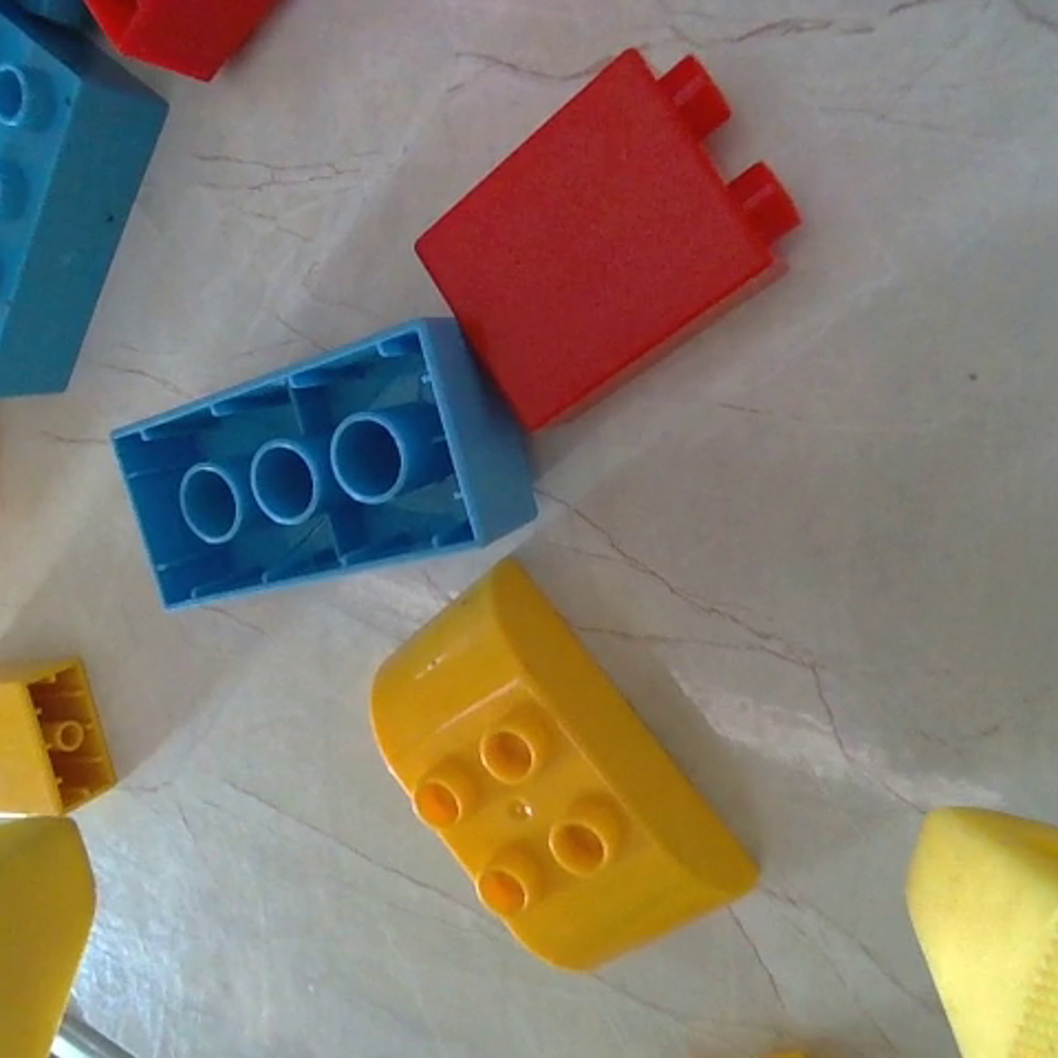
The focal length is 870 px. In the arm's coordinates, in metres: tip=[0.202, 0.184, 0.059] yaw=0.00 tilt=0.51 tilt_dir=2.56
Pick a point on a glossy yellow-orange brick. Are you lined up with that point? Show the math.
Glossy yellow-orange brick: pixel (549, 772)
Going straight down, the gripper lands at: (597, 735)
Error right in the picture ≈ -0.007 m
Error up in the picture ≈ -0.006 m
Picture right, in the arm's axes = (cos(yaw), sin(yaw)) = (cos(0.00), sin(0.00)) = (1.000, 0.000)
Picture up, in the arm's axes = (-sin(yaw), cos(yaw)) = (0.000, 1.000)
Move = error right × picture right + error up × picture up = -0.007 × (1.000, 0.000) + (-0.006) × (0.000, 1.000) = (-0.007, -0.006) m
Target = tip + move = (0.202, 0.184) + (-0.007, -0.006) = (0.195, 0.178) m
Length of the move = √((-0.007)² + (-0.006)²) = 0.009 m
Lined up (within 0.02 m)? 0.009 < 0.02, so yes
